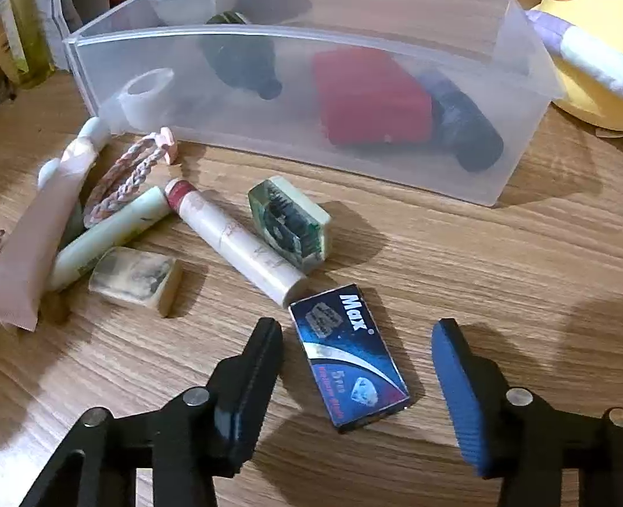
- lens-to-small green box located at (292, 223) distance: 13.5 cm
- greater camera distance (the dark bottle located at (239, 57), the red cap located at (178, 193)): the red cap
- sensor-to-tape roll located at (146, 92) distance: 17.0 cm
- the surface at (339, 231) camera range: 15.8 cm
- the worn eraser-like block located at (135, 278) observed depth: 13.6 cm
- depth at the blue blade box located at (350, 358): 11.8 cm
